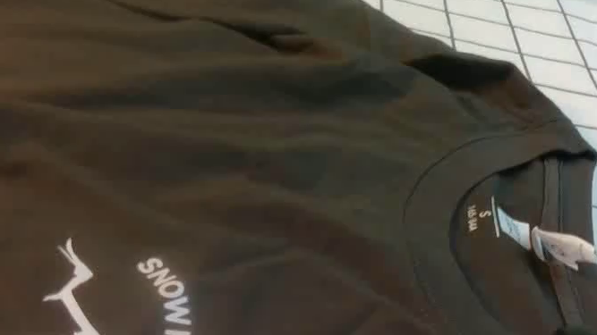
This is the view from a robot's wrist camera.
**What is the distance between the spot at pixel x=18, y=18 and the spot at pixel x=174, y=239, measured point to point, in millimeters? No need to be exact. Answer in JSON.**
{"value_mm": 183}

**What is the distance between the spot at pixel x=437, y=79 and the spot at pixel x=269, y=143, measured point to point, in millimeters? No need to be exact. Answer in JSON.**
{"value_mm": 135}

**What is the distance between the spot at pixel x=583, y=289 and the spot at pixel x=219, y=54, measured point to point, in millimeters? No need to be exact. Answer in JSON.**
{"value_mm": 236}

